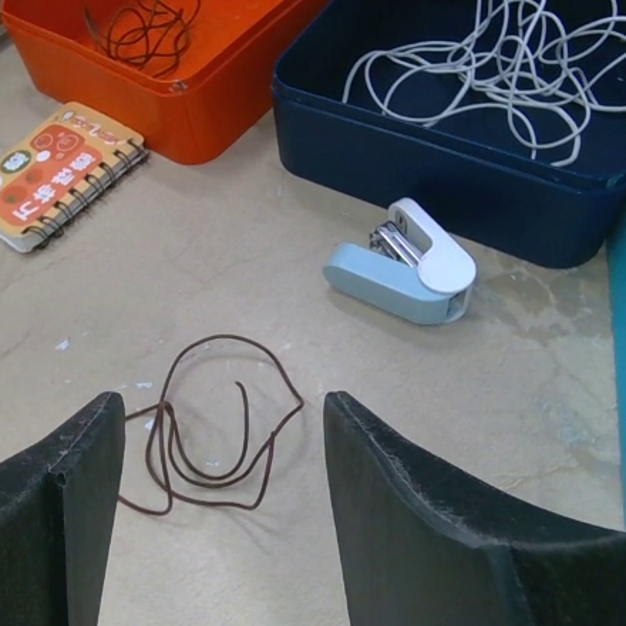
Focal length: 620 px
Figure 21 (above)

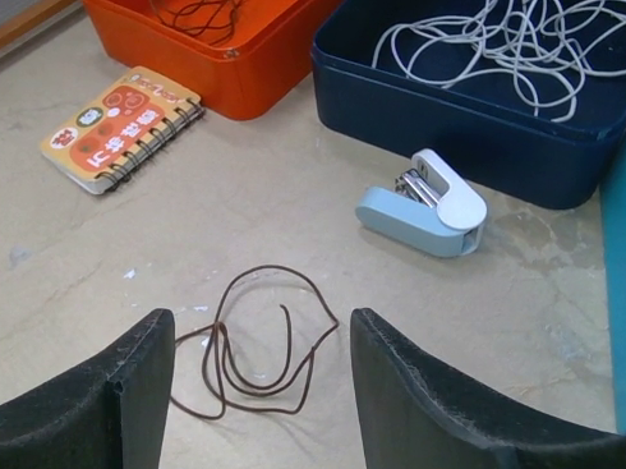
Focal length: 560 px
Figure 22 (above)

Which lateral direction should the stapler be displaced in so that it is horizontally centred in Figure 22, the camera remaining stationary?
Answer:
left
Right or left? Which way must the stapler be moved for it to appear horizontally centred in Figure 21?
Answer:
left
